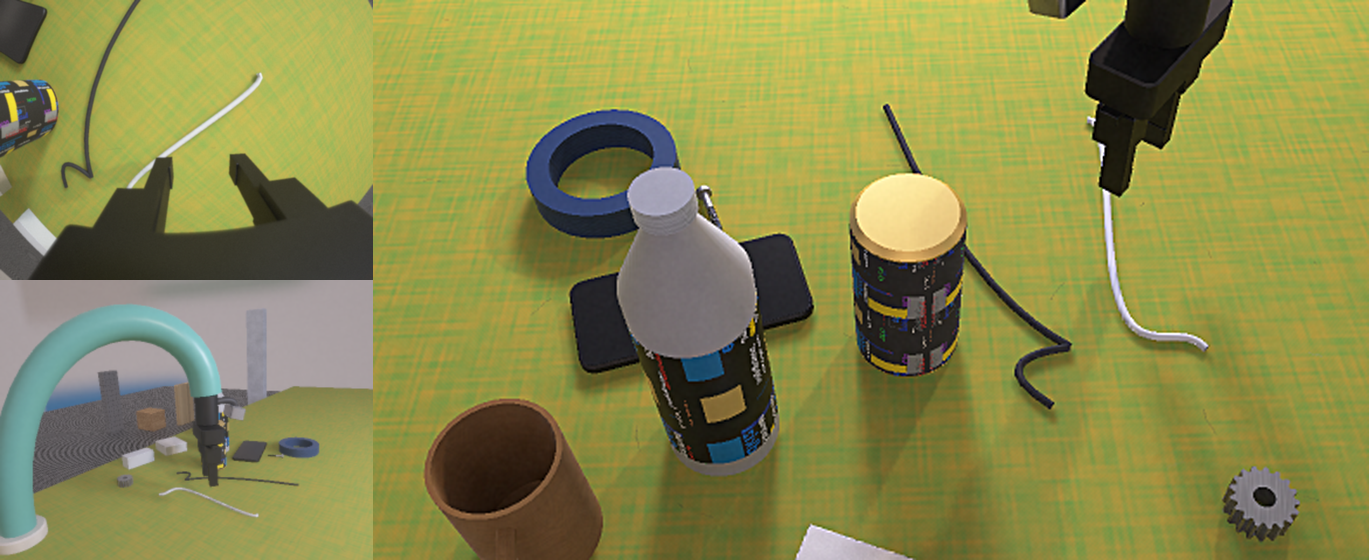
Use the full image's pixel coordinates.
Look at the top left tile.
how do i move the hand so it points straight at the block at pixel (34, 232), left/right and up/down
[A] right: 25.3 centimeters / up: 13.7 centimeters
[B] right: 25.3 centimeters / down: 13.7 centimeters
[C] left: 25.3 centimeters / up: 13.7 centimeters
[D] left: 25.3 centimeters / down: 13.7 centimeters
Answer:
D
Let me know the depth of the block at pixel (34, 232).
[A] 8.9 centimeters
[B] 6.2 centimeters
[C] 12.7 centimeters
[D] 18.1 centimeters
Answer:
D
